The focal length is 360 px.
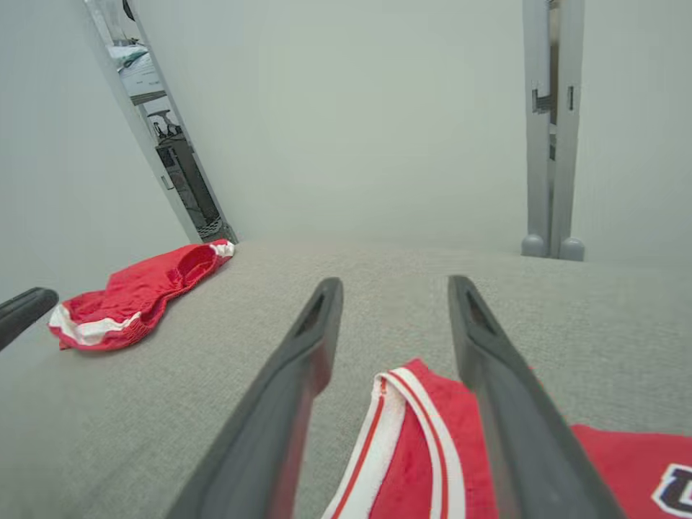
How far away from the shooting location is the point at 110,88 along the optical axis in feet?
2.73

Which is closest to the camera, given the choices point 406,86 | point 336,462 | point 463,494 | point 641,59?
point 463,494

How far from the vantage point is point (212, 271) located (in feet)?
1.78

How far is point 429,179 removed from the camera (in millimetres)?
732

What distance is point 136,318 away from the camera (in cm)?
42.0

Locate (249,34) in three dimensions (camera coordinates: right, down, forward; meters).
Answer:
(-0.217, -0.510, 0.819)

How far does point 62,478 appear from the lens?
0.29 m

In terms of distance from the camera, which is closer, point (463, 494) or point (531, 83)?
point (463, 494)

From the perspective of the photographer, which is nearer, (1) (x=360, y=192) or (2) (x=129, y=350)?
(2) (x=129, y=350)

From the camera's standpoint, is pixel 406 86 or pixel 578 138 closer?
pixel 578 138

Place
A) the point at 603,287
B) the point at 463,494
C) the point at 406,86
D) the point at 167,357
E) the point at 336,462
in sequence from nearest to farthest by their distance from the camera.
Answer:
the point at 463,494 → the point at 336,462 → the point at 603,287 → the point at 167,357 → the point at 406,86

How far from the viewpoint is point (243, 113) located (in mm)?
966

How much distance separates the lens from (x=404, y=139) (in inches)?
28.40

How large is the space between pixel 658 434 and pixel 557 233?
1.764 feet

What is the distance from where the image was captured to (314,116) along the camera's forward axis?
0.83 metres

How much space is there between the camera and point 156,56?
99.1 cm

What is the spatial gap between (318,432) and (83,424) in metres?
0.23

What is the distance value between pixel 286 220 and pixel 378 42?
0.58 metres

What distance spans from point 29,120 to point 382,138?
695 mm

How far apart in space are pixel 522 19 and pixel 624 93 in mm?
185

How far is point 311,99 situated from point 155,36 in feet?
1.58

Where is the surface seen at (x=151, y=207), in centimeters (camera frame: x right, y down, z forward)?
(-47.6, -12.9, 91.9)

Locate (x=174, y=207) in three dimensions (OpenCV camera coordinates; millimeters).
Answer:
(-441, -135, 960)
